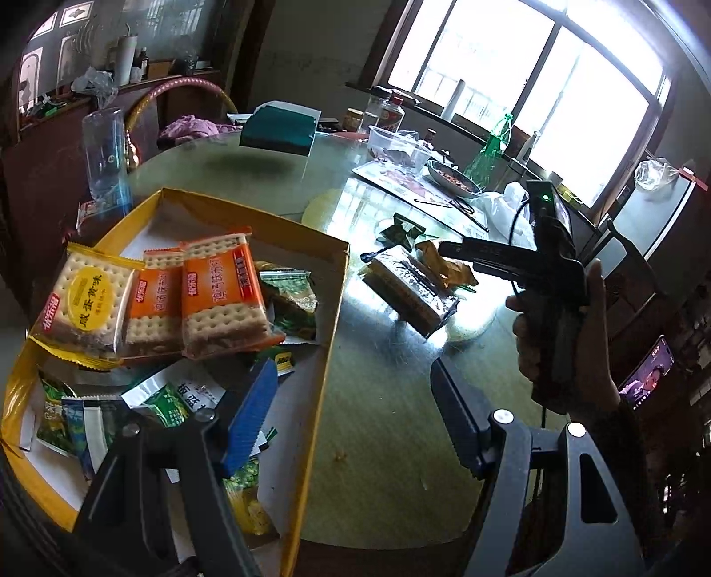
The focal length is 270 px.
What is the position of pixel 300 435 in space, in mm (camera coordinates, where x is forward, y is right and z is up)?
(169, -36, -99)

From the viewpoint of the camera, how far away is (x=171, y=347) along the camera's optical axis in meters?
0.158

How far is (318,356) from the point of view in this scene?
214mm

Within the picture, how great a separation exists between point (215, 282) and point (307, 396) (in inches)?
4.19

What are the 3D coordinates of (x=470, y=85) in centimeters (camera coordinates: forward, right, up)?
(120.9, 73.3, 128.2)

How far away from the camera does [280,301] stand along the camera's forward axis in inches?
7.97

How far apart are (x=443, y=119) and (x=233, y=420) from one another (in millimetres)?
1726

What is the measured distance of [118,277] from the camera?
0.509ft

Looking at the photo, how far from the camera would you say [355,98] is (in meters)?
1.390

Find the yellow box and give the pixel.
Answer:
(331, 311)

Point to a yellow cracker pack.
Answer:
(85,302)

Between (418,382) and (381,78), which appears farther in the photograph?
(381,78)

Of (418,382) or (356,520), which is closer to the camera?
(356,520)

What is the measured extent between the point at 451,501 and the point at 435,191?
61.4 centimetres

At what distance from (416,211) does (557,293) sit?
355 millimetres

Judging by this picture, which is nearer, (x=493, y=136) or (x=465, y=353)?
(x=465, y=353)

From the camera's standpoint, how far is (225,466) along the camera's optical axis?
0.201ft

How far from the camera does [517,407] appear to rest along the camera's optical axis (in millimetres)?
293

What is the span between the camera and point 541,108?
1.082m
